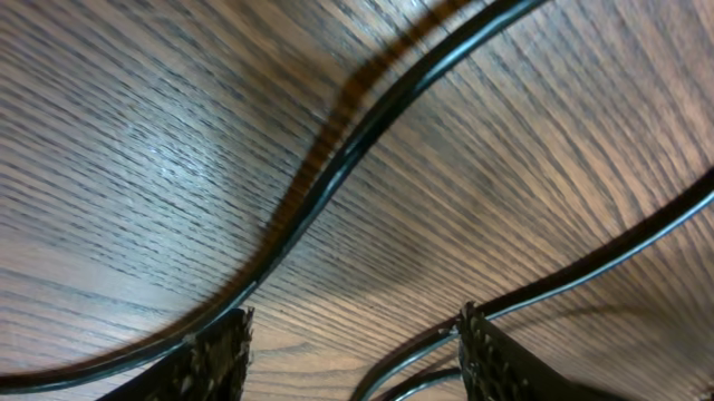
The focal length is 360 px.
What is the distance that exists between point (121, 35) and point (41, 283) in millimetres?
79

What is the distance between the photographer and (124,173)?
84 mm

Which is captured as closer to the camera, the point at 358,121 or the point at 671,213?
the point at 358,121

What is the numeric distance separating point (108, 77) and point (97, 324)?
8.4 cm

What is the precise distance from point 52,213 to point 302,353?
0.090 meters

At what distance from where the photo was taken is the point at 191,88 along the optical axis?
0.243 ft

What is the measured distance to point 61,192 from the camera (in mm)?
85

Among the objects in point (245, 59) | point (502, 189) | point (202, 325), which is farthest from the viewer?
point (202, 325)

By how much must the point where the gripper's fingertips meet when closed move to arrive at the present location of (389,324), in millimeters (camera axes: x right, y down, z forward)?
(12, 10, 34)

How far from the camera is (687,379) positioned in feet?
0.602

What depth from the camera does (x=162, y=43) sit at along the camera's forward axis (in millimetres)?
69

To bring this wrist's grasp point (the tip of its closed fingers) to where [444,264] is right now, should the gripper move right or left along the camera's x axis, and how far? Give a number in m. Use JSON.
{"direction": "right", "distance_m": 0.028}

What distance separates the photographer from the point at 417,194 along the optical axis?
3.76 inches

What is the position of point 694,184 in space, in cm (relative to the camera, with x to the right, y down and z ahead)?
(9.6, -0.5, 10.3)

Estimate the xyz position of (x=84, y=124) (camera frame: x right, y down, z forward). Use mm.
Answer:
(-58, -16, 76)

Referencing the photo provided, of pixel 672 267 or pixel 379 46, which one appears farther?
pixel 672 267

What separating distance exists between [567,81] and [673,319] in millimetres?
130

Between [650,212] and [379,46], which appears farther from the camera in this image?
[650,212]

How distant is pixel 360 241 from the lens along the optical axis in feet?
0.340

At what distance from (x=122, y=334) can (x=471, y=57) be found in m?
0.133

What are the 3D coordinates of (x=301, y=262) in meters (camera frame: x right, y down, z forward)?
(-0.016, 0.018, 0.107)

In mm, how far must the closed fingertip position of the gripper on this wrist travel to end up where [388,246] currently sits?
25

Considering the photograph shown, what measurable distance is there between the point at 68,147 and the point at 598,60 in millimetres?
118

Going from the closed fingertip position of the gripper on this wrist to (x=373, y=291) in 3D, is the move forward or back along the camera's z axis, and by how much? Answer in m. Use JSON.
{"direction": "forward", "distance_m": 0.022}

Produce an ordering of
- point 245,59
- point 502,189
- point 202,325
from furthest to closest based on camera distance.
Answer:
point 202,325, point 502,189, point 245,59

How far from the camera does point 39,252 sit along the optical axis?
0.312 feet

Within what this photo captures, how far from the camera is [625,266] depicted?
12.3 centimetres
